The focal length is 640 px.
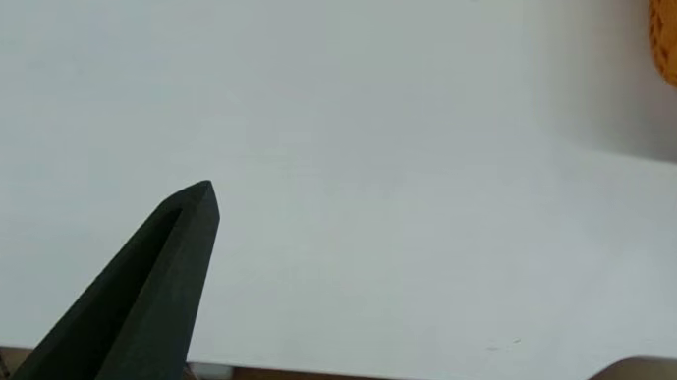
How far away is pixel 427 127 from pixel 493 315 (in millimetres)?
123

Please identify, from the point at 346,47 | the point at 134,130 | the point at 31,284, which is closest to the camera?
the point at 31,284

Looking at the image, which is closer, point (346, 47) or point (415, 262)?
point (415, 262)

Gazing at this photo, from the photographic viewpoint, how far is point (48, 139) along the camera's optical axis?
1.217ft

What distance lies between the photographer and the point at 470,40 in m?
0.418

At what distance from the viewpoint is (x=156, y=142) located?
14.82 inches

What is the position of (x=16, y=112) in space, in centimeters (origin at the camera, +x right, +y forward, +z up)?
(-17.6, 37.3, 4.2)

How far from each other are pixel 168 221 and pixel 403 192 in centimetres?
28.2

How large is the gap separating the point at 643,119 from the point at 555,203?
93mm

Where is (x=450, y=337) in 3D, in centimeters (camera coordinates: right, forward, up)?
(6.5, 35.9, -8.6)

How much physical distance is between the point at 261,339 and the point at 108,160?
131 mm

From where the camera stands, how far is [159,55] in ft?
1.286

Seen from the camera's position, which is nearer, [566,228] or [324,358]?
[324,358]

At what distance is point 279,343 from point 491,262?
13.3 centimetres

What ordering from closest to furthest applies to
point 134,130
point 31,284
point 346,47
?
1. point 31,284
2. point 134,130
3. point 346,47

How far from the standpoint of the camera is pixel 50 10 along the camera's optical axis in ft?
1.290

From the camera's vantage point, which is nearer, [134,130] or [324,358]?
[324,358]

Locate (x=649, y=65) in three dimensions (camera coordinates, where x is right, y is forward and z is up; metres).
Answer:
(0.219, 0.428, 0.088)

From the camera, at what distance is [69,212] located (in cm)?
36.0

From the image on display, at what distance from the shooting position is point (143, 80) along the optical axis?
38.7 centimetres

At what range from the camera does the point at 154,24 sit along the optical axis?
0.398 meters

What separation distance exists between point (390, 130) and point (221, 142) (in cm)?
10.1

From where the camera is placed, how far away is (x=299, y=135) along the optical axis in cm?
38.6
